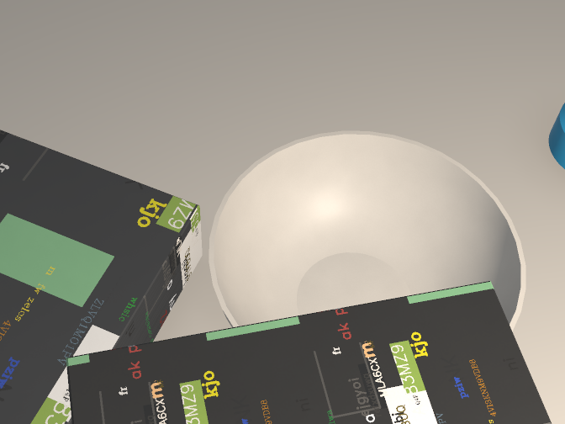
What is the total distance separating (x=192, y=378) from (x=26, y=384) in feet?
0.615

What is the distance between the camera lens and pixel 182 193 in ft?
2.010

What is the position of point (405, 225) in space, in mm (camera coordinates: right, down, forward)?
(85, 10, 586)

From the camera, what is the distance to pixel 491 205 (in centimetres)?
54.2

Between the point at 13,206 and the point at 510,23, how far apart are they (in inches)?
17.69

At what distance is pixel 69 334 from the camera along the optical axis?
1.566 feet

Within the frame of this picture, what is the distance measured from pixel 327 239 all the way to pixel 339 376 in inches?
10.99

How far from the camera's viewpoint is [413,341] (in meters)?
0.322

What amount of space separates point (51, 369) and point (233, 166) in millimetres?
223

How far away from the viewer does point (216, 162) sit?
630mm

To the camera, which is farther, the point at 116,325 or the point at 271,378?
the point at 116,325

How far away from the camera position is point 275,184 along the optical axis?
567mm

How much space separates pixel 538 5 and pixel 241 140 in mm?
304

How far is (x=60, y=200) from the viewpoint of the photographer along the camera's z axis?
1.739 ft

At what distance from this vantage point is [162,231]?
1.707 feet

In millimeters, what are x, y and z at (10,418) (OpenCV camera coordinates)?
(-145, 110, 447)

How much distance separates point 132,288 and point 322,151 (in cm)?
16.2

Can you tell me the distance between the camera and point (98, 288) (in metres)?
0.495

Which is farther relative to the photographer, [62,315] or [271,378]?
[62,315]

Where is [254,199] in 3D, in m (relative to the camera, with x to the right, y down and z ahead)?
(-0.019, -0.008, 0.558)
